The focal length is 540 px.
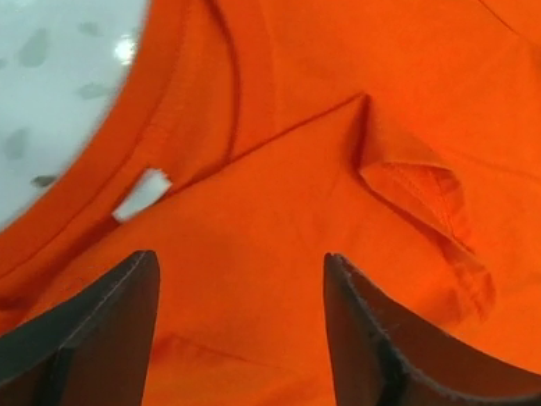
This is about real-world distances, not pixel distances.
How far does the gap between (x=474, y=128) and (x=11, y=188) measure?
23.7 centimetres

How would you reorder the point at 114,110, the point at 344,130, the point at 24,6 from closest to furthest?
1. the point at 24,6
2. the point at 114,110
3. the point at 344,130

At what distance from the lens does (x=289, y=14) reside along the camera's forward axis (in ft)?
0.793

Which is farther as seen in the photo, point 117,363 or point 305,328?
point 305,328

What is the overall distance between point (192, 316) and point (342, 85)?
0.431 ft

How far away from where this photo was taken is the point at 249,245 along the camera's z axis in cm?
26.0

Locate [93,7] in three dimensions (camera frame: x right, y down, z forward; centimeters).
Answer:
(-7.1, -7.9, 21.3)

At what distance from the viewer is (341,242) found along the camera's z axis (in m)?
0.283

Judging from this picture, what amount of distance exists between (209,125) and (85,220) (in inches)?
2.63

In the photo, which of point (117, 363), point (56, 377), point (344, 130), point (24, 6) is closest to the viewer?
point (56, 377)

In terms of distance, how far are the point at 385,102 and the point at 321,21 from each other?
53 millimetres

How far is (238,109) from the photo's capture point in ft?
0.800

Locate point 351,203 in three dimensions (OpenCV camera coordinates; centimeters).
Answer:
(4.1, 0.0, 27.8)

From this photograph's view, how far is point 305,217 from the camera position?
0.268 metres

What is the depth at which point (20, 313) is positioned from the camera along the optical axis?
0.729 ft

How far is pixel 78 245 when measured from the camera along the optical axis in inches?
9.06

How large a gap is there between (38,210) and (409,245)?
191 millimetres

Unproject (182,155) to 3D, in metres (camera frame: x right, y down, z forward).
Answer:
(-0.039, -0.021, 0.240)

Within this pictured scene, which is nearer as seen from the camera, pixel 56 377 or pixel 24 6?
pixel 56 377

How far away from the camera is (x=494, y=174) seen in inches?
12.45

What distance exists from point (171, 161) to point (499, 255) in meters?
0.212

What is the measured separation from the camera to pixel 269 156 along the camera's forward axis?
252mm

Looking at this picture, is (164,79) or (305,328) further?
(305,328)
